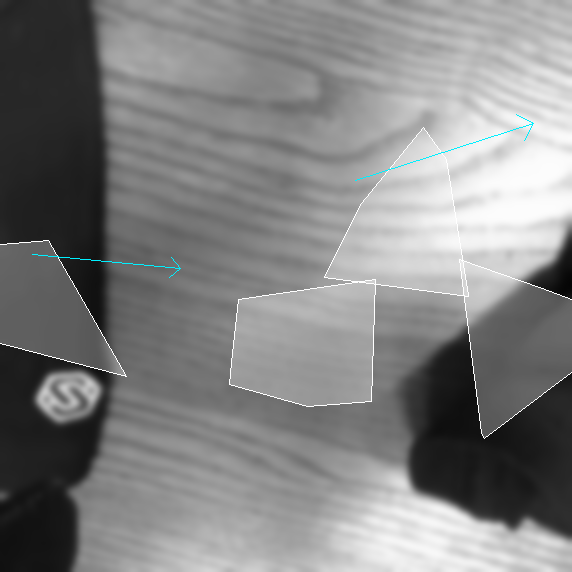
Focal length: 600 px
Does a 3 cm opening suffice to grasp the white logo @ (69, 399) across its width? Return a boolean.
true
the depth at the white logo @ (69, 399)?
20.2 cm from the camera.
